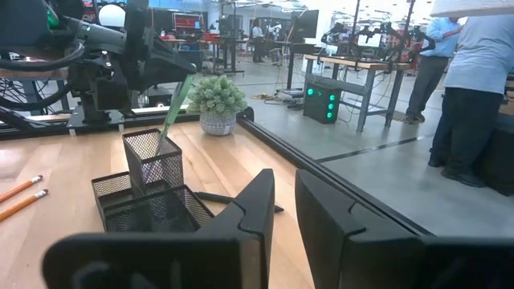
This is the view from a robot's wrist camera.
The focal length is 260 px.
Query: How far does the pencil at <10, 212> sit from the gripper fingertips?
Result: 17.6 in
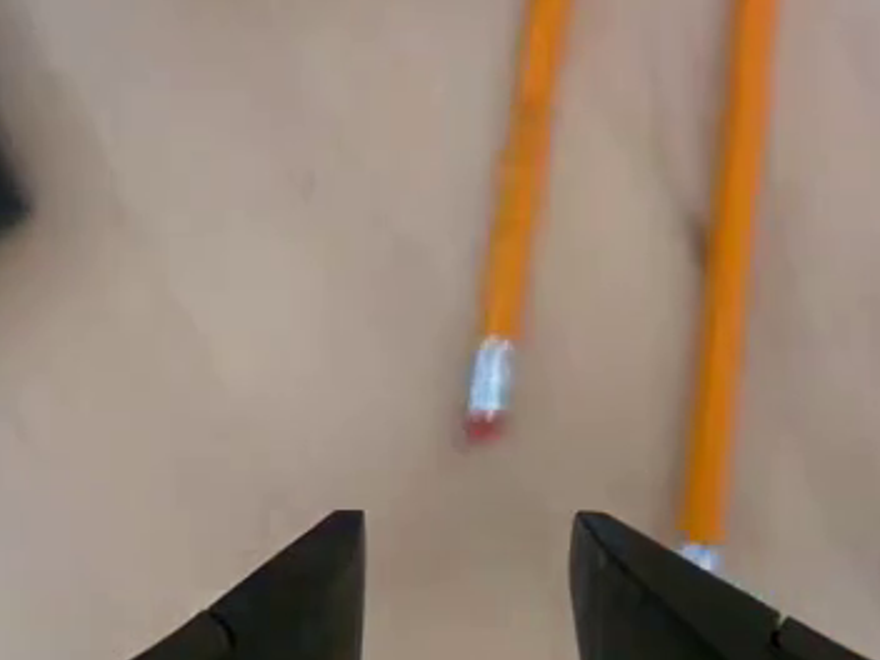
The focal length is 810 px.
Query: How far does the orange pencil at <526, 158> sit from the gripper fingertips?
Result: 3.3 in
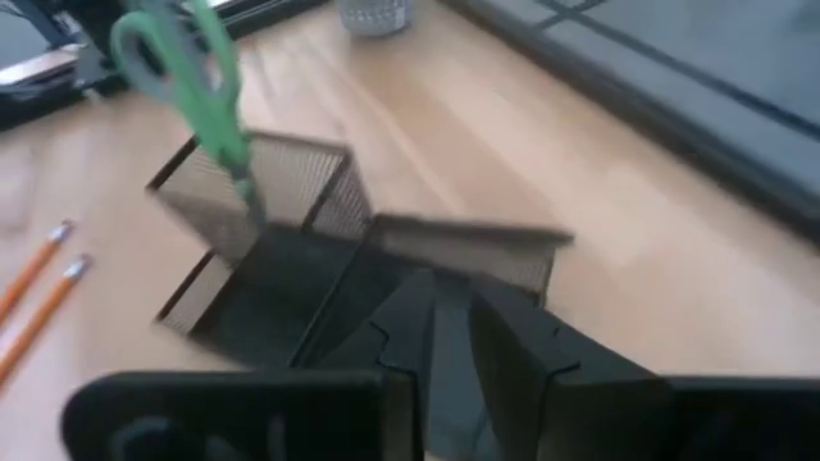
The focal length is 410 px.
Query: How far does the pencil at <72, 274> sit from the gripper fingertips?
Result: 14.5 in
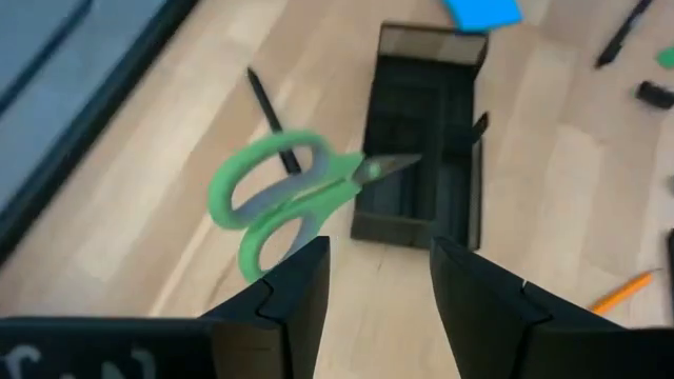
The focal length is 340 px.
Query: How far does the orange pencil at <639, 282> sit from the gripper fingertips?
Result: 12.3 in
